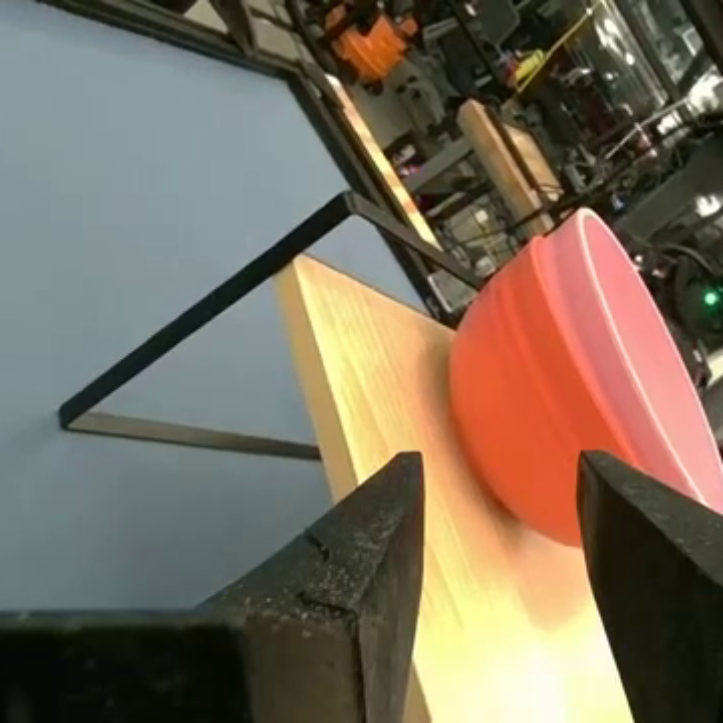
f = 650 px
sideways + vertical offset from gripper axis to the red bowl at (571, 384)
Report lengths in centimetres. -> Right: 3.7 cm, down: 3.3 cm
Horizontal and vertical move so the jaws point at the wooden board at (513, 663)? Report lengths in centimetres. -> Right: 1.7 cm, down: 14.0 cm
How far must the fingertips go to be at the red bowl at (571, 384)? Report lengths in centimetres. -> About 13.7 cm
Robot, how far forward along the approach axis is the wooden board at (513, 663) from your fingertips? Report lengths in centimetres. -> About 10.2 cm
